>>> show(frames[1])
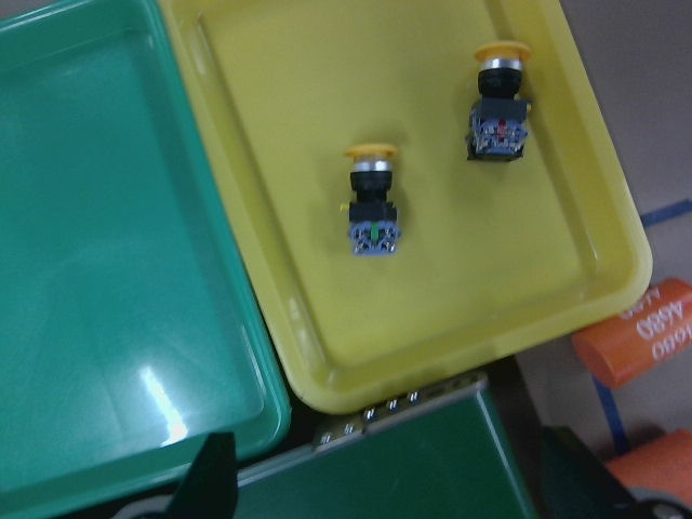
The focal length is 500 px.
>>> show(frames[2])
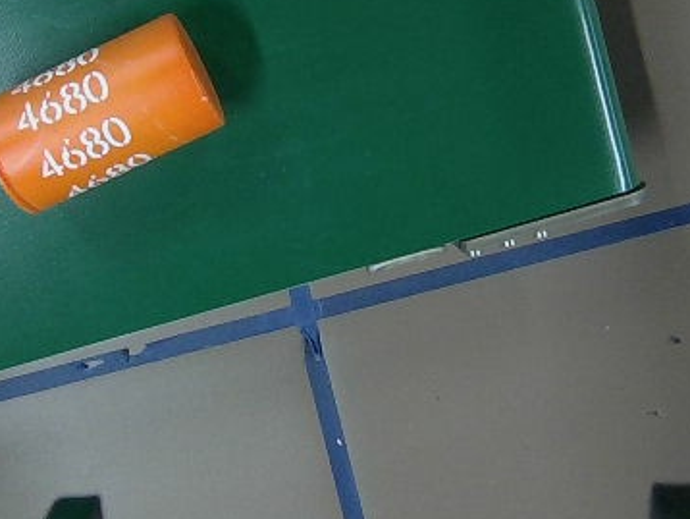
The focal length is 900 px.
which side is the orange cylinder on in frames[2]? left
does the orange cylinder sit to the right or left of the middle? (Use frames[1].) right
